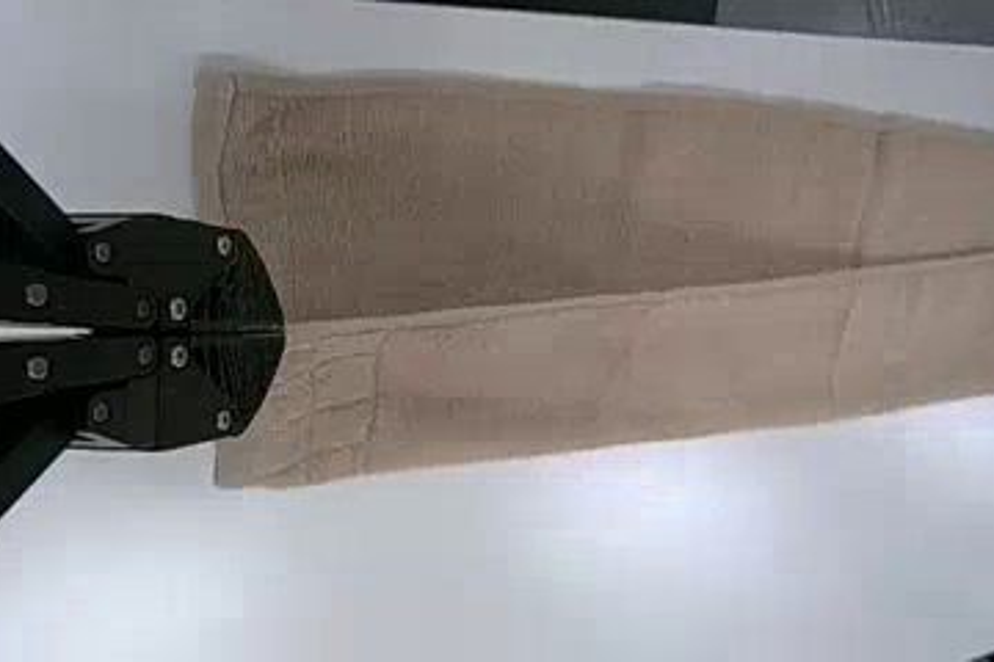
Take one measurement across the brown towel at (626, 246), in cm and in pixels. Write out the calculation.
Physical size ≈ 21.4 cm
Opposite edges: (626, 92), (626, 439)
Size in pixels = 439 - 92 = 347 px
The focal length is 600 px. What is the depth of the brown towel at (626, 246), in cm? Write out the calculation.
Depth = focal length * physical size / size in pixels = 600 * 21.4 / 347 = 37.0 cm
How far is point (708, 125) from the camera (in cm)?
34.8
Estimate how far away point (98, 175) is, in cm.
25.8
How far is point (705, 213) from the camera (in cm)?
36.5
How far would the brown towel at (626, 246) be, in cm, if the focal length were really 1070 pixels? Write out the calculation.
Depth = focal length * physical size / size in pixels = 1070 * 21.4 / 347 = 66.0 cm
